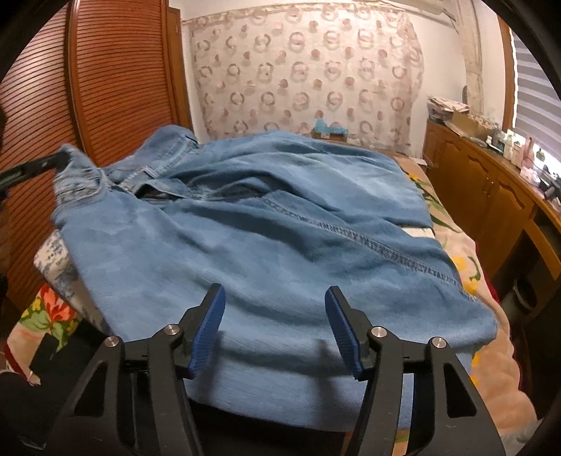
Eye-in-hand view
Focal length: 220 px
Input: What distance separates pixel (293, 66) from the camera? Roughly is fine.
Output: ~159 centimeters
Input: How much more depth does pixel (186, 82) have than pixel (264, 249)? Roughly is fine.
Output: ~158 centimeters
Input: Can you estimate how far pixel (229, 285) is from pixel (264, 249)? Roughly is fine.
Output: ~5 centimeters
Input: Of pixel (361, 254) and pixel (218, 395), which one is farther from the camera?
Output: pixel (361, 254)
